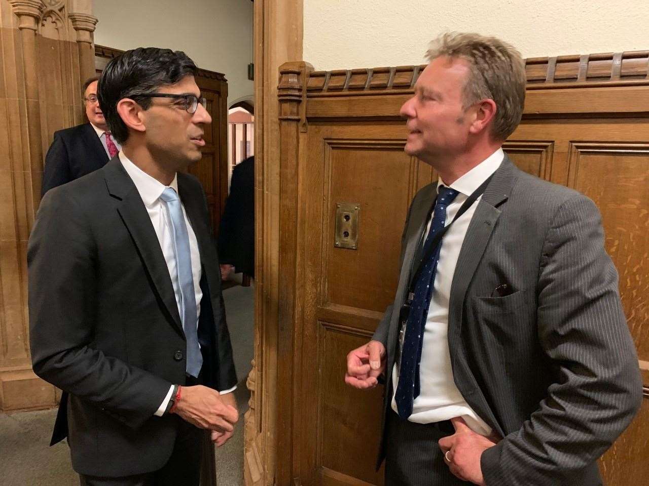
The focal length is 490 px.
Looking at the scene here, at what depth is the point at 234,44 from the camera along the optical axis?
6324 mm

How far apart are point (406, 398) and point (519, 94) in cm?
80

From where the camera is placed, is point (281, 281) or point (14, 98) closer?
point (281, 281)

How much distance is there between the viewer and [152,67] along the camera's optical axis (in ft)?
4.09

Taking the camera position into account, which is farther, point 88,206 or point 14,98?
point 14,98

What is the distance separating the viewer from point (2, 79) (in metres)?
2.72

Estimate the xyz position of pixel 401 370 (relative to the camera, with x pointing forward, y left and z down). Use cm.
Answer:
(127, -20, 33)

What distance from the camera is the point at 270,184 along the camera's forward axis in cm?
187

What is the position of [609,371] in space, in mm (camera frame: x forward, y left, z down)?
(904, -526, 237)

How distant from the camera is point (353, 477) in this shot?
1929 millimetres

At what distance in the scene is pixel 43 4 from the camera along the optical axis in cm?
278

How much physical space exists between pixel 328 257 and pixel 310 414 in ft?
2.13

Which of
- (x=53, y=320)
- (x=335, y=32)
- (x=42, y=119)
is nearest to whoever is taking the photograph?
(x=53, y=320)

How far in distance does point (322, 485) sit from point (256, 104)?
60.7 inches

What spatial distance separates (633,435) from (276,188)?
1.40 metres

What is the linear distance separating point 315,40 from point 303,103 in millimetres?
225

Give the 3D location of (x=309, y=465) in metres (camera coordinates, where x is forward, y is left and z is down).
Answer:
(2.00, 0.06, 0.91)

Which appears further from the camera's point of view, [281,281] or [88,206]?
[281,281]

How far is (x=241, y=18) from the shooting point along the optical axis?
637cm

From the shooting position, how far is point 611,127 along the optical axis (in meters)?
1.32

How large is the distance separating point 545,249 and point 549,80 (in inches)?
24.3

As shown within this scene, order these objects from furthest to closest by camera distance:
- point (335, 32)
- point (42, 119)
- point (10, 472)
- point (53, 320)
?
point (42, 119), point (10, 472), point (335, 32), point (53, 320)

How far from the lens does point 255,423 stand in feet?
7.11
